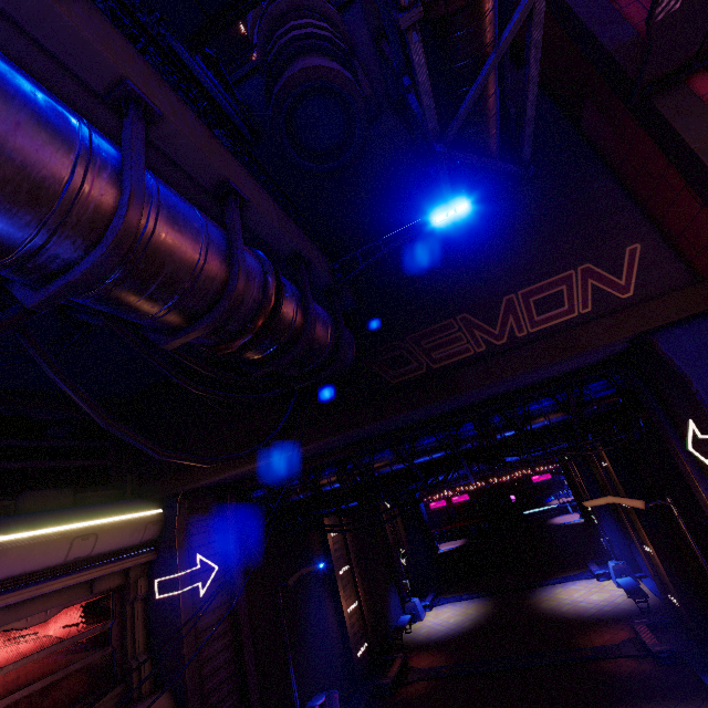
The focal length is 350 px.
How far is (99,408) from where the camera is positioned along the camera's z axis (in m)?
4.30

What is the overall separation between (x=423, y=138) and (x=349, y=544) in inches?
731

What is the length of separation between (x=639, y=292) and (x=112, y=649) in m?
14.8

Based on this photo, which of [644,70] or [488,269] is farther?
[488,269]

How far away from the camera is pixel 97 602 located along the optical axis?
915 centimetres

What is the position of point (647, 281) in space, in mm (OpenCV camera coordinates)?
(5782, -1426, 6969)

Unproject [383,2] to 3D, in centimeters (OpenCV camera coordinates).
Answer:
(56, -670, 675)

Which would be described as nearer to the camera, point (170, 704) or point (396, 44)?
point (396, 44)

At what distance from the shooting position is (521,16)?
213 inches

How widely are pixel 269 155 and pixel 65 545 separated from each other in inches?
525

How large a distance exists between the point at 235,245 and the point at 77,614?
33.4 ft

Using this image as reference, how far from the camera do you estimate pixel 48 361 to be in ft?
13.1

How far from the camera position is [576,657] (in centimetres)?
1351

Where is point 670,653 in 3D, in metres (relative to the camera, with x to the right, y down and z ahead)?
(10.62, 10.03, 11.87)

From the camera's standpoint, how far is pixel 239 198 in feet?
17.1

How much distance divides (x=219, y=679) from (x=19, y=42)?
13.6 meters

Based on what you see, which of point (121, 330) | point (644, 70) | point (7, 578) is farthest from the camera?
point (7, 578)

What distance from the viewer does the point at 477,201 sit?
9078 mm

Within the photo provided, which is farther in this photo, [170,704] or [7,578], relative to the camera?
[170,704]

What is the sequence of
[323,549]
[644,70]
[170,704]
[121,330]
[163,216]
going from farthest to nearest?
[323,549] > [170,704] > [644,70] > [121,330] > [163,216]

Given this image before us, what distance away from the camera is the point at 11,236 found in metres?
2.93

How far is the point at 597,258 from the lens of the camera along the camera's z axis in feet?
24.5

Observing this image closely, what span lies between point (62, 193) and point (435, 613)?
87.0ft
